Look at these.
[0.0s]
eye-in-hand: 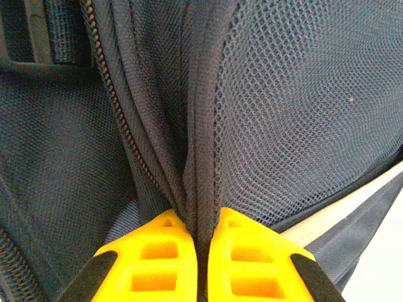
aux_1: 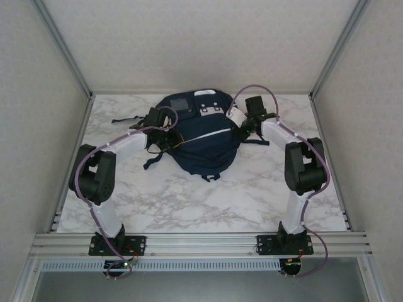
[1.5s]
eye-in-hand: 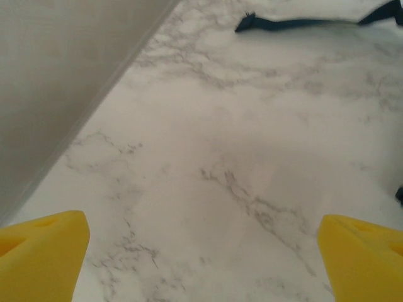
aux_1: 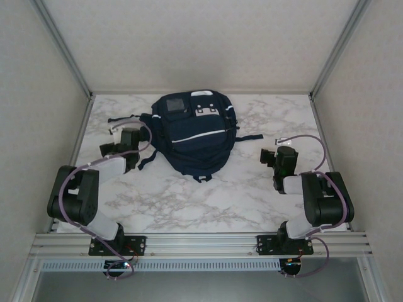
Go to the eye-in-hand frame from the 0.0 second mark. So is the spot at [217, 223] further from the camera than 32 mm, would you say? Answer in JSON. {"value": true}
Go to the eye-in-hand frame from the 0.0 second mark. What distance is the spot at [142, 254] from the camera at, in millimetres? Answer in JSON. {"value_mm": 65}
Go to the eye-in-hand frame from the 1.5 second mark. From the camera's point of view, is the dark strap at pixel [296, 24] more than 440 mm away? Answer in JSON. {"value": false}
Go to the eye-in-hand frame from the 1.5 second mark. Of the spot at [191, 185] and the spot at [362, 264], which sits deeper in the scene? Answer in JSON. {"value": "spot at [191, 185]"}
